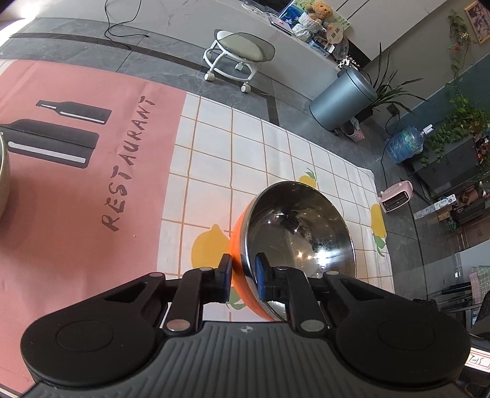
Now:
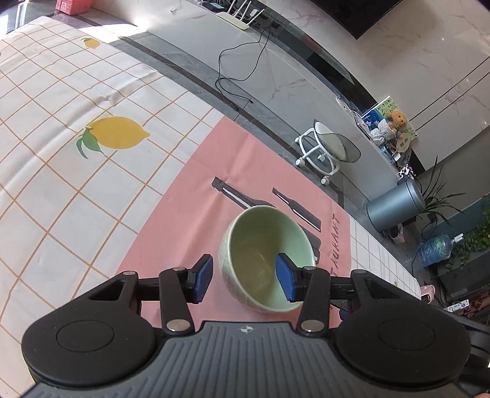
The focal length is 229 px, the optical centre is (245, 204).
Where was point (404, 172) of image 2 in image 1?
[345, 63]
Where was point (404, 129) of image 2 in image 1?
[331, 18]
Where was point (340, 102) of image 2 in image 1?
[248, 6]
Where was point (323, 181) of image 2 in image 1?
[243, 89]
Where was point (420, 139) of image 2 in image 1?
[355, 27]
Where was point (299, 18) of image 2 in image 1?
out of view
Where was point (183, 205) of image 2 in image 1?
out of view
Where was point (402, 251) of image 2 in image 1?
[366, 149]
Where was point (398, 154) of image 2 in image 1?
[332, 45]
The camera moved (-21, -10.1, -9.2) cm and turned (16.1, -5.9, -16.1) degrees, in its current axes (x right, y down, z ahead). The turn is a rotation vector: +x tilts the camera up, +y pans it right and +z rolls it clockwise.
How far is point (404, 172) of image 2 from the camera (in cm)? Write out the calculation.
Same point in image 1: (345, 63)
Lens distortion: too large to triangulate
Depth by eye ≈ 134.4 cm
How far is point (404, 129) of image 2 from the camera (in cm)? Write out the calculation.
Same point in image 1: (331, 18)
Lens distortion: too large to triangulate
Depth by eye ≈ 122.4 cm
